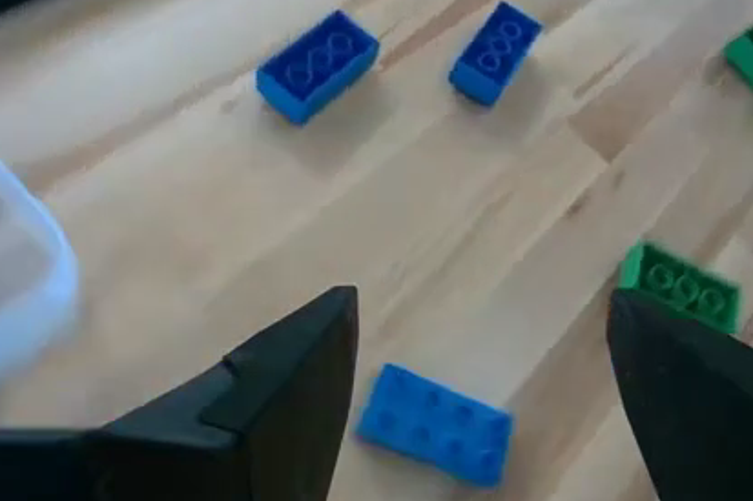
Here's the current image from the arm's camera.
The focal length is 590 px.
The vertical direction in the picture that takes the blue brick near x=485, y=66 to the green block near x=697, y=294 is down.
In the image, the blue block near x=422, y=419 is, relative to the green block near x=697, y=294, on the left.
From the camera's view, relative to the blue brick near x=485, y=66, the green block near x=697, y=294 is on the right.
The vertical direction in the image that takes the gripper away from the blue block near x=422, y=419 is up.
